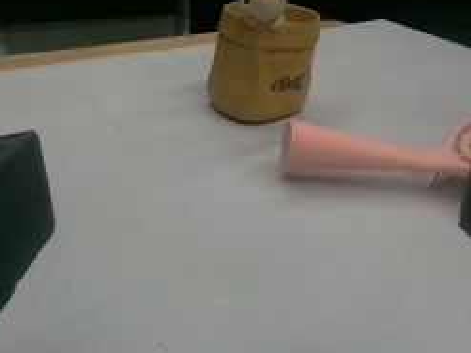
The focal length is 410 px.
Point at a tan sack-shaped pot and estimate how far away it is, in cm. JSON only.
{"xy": [260, 75], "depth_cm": 29.6}
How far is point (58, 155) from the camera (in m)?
0.26
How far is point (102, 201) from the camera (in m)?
0.23
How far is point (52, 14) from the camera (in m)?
1.52
